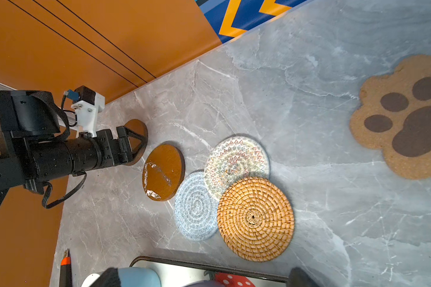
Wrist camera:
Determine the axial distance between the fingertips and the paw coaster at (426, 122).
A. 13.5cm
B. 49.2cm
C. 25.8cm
A. 13.5cm
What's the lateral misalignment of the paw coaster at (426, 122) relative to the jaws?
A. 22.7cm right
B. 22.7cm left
A. 22.7cm right
